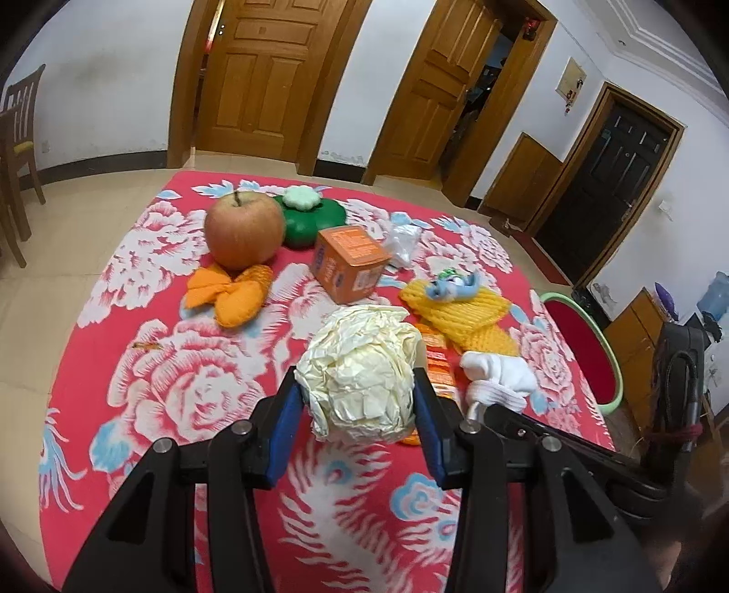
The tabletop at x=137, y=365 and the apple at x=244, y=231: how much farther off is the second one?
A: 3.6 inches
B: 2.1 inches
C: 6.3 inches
B
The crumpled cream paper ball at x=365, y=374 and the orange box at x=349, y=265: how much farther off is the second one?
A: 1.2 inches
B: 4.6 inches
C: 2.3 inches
B
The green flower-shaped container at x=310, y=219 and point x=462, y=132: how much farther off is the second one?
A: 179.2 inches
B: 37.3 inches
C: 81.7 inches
C
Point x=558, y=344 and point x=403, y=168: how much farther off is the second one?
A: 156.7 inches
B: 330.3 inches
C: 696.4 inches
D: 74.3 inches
D
